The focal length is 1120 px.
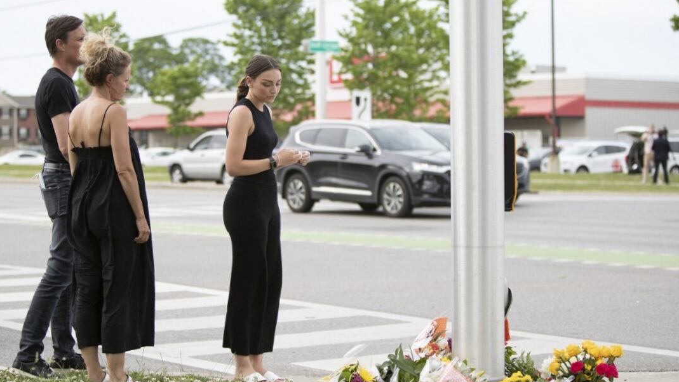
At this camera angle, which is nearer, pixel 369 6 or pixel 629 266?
pixel 629 266

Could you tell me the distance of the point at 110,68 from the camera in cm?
590

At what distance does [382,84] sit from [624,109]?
19280 mm

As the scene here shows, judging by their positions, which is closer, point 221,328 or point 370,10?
point 221,328

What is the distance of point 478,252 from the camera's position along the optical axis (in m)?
5.08

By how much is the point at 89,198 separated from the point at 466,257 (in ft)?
6.89

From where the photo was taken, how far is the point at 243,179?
20.7 feet

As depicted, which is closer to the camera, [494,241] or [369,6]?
[494,241]

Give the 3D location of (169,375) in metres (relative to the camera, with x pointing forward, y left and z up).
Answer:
(6.37, 0.97, -1.05)

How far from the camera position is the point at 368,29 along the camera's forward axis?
51495mm

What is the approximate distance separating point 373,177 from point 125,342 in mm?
15030

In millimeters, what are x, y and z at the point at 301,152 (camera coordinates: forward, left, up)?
(6332, 215, 219)

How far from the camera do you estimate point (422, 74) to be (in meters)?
52.6

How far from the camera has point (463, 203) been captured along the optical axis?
509 centimetres

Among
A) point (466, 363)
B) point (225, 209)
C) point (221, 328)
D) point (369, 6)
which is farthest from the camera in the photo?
point (369, 6)

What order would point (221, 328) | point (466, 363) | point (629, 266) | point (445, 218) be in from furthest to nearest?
1. point (445, 218)
2. point (629, 266)
3. point (221, 328)
4. point (466, 363)

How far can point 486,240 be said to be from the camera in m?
5.07

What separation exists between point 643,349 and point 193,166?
27.8 metres

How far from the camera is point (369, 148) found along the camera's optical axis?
68.5ft

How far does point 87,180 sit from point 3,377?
3.91 ft

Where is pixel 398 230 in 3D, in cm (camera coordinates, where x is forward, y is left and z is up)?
(1785, -94, -63)

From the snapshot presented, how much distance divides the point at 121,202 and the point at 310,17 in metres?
53.1

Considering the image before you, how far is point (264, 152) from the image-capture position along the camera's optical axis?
6.35 meters
